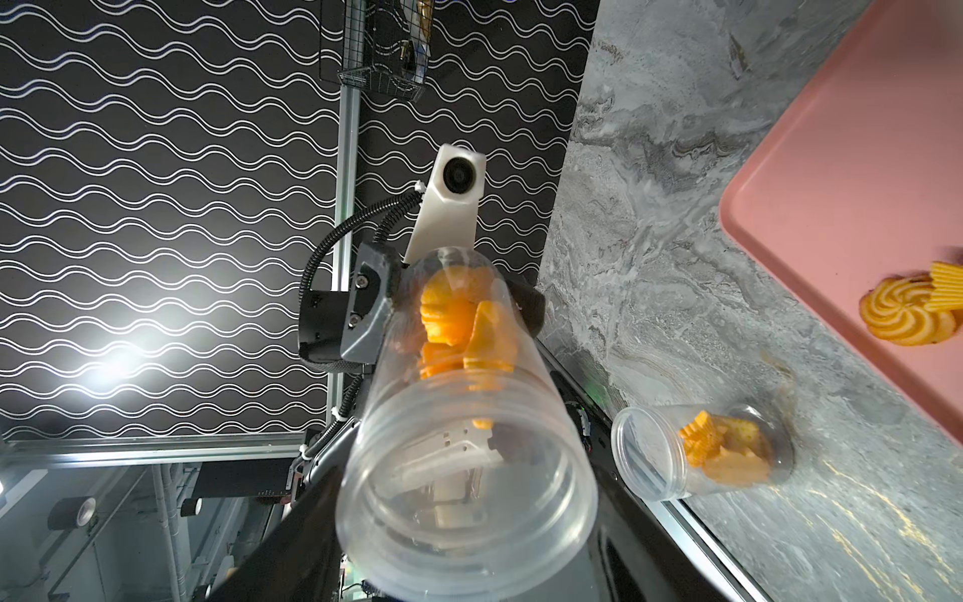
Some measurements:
Question: Pulling the lid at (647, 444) toward the side edge of the photo it's farthest from: left or right?
Answer: left

Question: Which vertical edge of the frame is the closest one to the pink tray at (840, 205), right or left?
Answer: right

Question: From the camera's perspective, if the gripper moves sideways to knock the lid aside, is the gripper side farthest from the lid its right or left?
Answer: left

